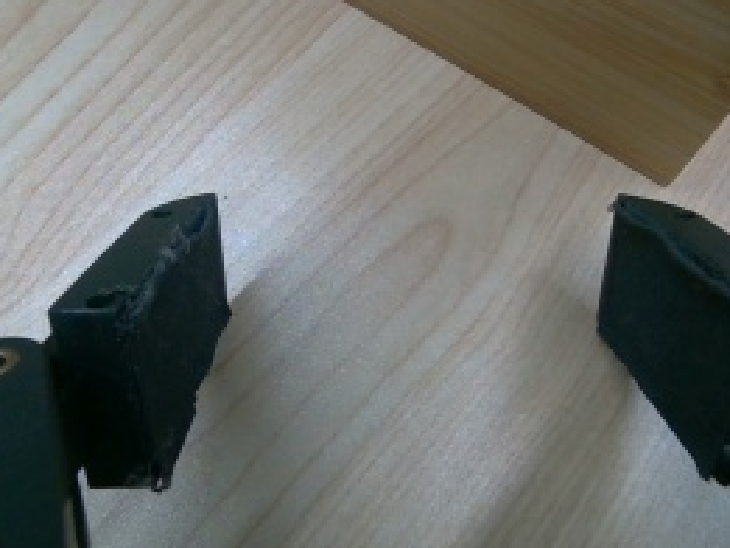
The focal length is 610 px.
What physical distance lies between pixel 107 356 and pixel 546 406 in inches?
2.65

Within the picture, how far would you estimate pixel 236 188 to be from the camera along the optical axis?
0.12m

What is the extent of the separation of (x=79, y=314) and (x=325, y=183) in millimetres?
61

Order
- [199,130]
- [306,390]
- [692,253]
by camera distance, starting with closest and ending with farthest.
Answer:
[692,253], [306,390], [199,130]

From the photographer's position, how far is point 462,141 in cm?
11.9

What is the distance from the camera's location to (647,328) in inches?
3.27

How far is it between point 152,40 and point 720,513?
0.14 m

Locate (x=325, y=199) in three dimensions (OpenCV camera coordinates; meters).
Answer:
(-0.007, -0.014, 0.114)

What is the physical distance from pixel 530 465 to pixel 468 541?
0.01 metres

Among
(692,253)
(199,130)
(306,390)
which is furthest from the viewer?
(199,130)

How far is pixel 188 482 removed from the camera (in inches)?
3.72

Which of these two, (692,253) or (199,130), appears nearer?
(692,253)

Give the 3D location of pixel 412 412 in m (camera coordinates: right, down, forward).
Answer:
(0.008, 0.022, 0.098)

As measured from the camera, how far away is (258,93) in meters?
0.12

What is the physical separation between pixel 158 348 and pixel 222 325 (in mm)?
31

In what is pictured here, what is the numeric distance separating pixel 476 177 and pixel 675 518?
6.6cm

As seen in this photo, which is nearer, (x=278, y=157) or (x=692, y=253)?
(x=692, y=253)

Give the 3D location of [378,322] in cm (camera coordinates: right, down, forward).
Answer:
(0.2, 0.8, 10.4)

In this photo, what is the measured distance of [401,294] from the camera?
0.349 ft

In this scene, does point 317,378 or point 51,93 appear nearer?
point 317,378

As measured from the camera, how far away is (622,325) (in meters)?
0.09

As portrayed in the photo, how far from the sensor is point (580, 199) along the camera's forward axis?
0.374 feet

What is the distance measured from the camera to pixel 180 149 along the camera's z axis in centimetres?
11.9
